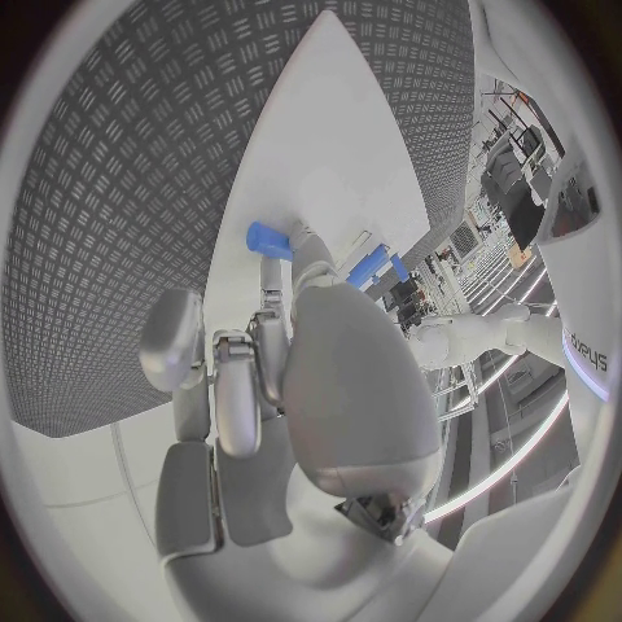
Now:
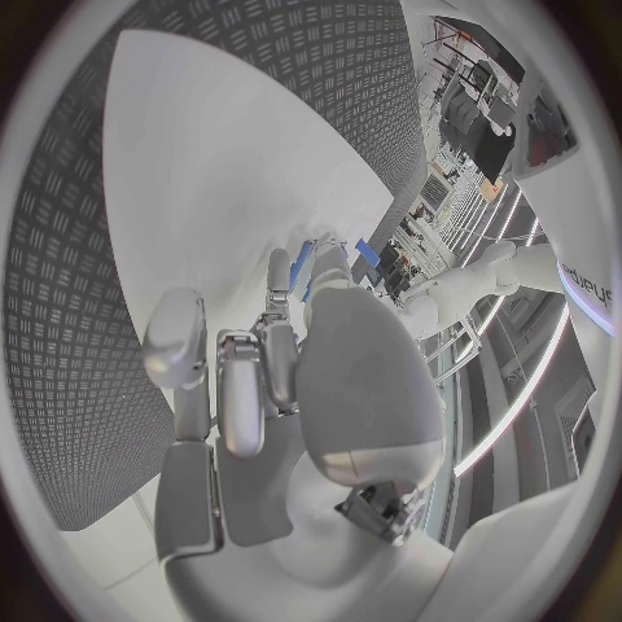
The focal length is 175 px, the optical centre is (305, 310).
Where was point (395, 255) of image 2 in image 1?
[414, 288]
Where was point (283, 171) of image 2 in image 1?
[369, 168]
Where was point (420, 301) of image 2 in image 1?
[434, 332]
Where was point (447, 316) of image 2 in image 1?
[456, 355]
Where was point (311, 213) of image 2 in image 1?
[373, 210]
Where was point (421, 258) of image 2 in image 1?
[439, 299]
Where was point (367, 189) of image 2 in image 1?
[413, 211]
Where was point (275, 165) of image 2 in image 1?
[366, 161]
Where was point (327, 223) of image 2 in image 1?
[379, 225]
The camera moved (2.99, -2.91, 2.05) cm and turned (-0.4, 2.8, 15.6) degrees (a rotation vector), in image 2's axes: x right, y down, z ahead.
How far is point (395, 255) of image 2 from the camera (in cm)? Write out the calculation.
Same point in image 1: (414, 288)
Lens distortion: too large to triangulate
Estimated depth: about 156.4 cm
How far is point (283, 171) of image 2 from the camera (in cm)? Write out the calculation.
Same point in image 1: (369, 168)
Lens distortion: too large to triangulate
Estimated depth: about 8.7 cm
